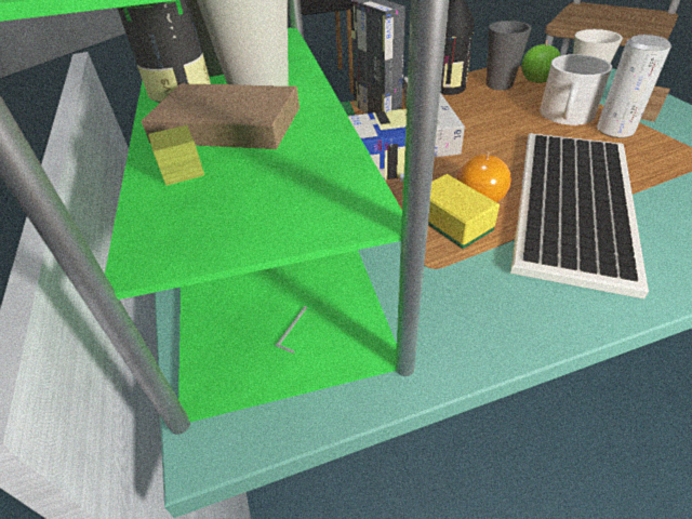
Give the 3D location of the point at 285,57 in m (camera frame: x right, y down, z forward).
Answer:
(-0.061, -0.206, 0.467)

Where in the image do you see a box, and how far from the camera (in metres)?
(227, 114), 0.400 metres

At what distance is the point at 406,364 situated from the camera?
0.400 meters

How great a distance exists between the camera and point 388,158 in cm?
62.0

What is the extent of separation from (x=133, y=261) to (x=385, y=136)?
39.5 cm

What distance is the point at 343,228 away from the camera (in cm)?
31.3

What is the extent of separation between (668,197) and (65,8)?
66.5 centimetres

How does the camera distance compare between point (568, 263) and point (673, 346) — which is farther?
point (673, 346)

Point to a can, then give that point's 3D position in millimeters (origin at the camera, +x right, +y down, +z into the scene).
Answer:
(633, 84), at (401, -244, 637)

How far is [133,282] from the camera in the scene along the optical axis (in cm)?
28.5

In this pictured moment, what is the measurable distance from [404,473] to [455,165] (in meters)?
0.744

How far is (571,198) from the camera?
56.4cm

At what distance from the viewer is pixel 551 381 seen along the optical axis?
1.208 meters

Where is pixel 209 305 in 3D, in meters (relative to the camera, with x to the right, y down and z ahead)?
(-0.144, 0.048, 0.480)

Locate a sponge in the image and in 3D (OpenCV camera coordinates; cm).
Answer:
[461, 212], at (13.1, -5.3, 51.7)

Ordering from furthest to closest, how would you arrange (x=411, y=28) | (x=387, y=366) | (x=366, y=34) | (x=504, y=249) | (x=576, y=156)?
1. (x=366, y=34)
2. (x=576, y=156)
3. (x=504, y=249)
4. (x=387, y=366)
5. (x=411, y=28)

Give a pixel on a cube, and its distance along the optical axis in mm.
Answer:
[176,155], 352 mm

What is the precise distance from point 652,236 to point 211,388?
51.6 centimetres

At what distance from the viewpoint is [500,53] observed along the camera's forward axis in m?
0.791

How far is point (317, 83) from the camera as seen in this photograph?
0.495 m

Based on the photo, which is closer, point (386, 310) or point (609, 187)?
point (386, 310)
